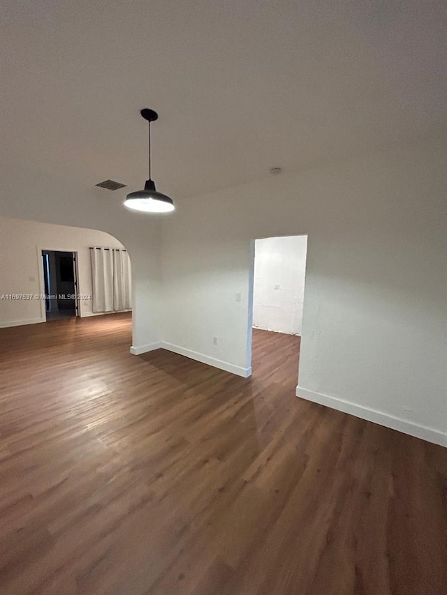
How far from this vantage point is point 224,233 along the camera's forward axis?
3.73 m

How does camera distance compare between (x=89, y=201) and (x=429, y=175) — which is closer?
(x=429, y=175)

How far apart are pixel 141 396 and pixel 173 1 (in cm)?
336

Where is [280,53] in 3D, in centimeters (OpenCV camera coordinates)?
(32, -136, 138)

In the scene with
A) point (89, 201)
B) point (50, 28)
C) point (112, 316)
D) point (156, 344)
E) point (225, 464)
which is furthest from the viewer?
point (112, 316)

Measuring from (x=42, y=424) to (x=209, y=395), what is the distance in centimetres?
179

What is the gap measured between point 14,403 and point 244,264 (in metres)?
3.29

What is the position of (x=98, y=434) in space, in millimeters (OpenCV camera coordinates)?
(-1201, 1325, 2389)

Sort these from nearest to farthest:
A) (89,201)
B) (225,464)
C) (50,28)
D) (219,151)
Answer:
(50,28)
(225,464)
(219,151)
(89,201)

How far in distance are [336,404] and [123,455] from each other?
7.57 ft

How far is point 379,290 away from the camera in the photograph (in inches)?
101

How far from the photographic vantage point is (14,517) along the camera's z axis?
1.59m

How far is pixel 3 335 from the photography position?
563 centimetres

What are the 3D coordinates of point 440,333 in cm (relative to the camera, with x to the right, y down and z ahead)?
(202, 34, 231)

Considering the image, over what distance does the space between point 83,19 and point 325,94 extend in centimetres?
146

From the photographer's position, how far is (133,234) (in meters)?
4.30

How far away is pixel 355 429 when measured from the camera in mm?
2561

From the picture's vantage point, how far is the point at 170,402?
299 cm

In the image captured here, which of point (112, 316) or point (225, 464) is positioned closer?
point (225, 464)

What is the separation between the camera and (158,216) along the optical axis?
4.57 m

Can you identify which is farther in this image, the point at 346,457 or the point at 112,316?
the point at 112,316

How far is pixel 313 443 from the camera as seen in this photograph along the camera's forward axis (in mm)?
2348

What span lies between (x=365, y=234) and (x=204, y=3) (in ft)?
7.41
